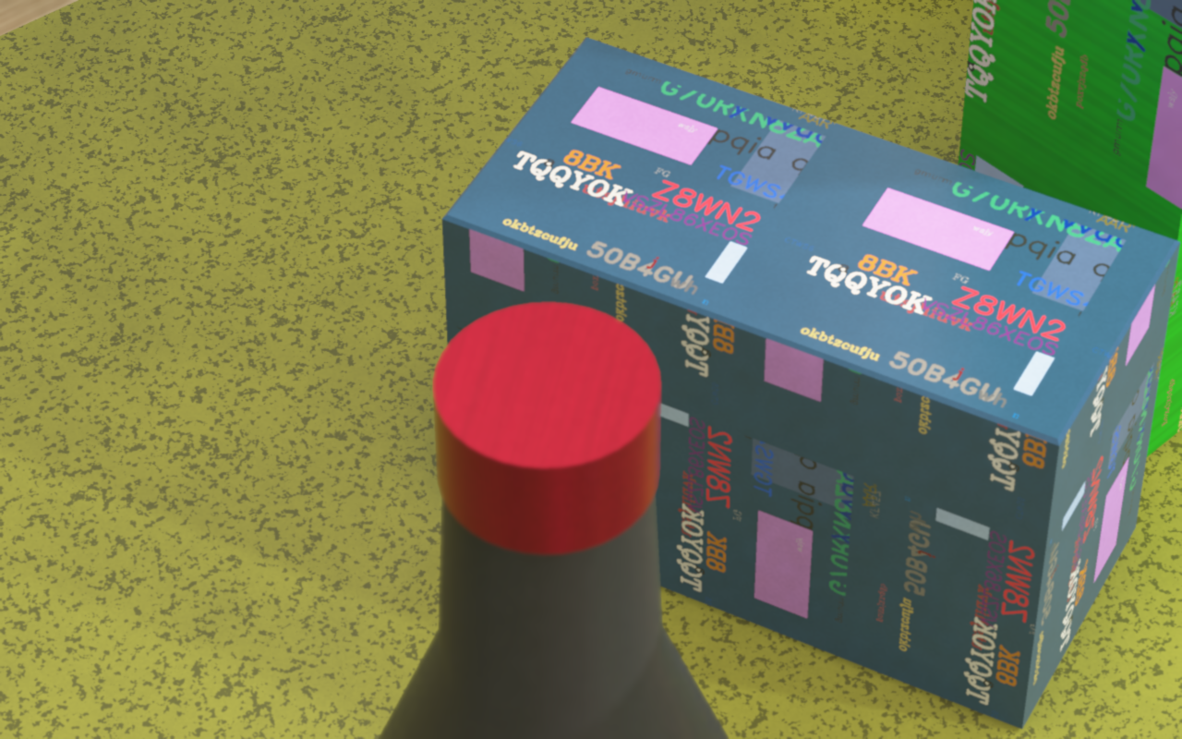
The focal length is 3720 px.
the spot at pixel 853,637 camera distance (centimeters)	75
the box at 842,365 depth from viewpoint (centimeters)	69
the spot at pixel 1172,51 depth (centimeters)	72
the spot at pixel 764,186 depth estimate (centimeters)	73
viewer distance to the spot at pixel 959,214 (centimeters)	72
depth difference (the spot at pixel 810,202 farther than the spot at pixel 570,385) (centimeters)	24
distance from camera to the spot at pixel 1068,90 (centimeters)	74
